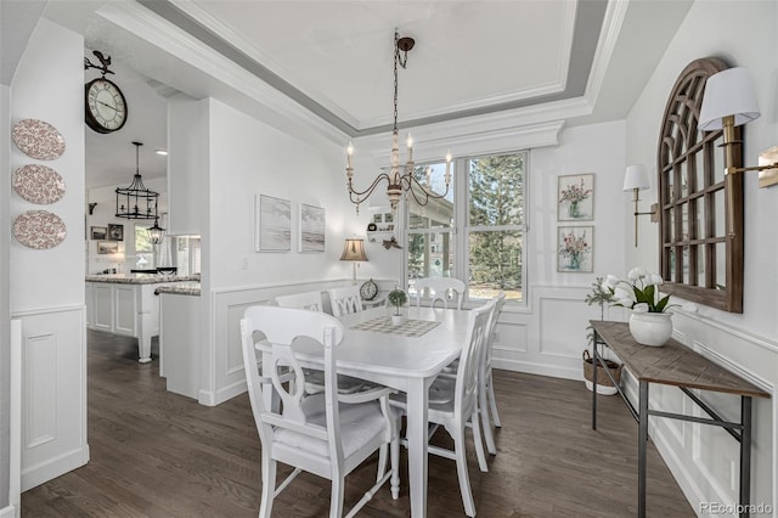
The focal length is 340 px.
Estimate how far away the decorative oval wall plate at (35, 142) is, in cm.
188.6
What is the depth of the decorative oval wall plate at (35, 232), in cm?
189.3
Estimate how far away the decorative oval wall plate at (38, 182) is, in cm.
188.6
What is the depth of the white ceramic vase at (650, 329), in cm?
177.1
